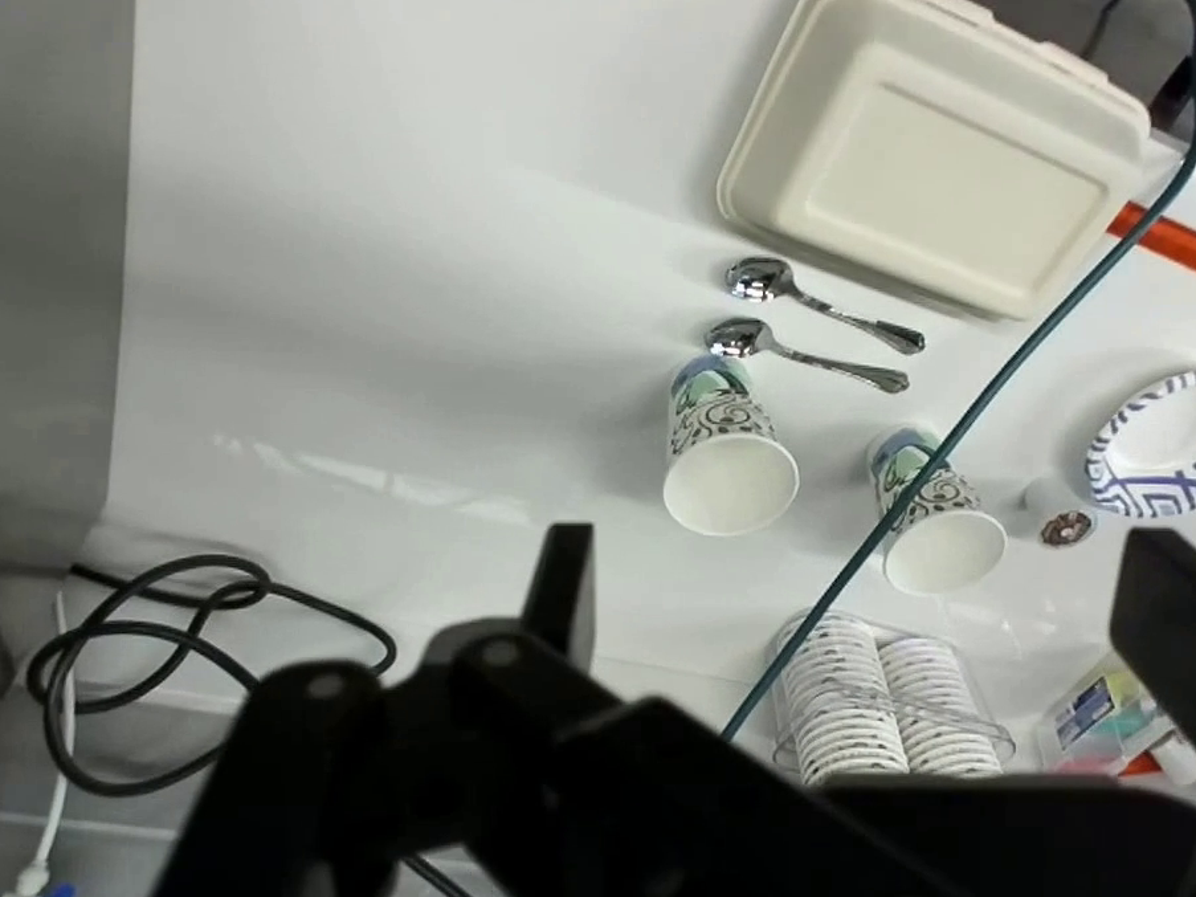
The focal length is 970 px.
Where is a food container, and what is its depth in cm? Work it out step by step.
Position in the image: (941, 179)
Opposite edges: (763, 76), (1106, 228)
Apparent size = √((1106 − 763)² + (228 − 76)²) = 375 px
True size ≈ 21.7 cm
Depth = focal length × true size / apparent size = 970 × 21.7 / 375 = 56.1 cm
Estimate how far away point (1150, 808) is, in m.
0.093
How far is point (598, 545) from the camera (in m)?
0.801
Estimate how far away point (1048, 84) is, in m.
0.530
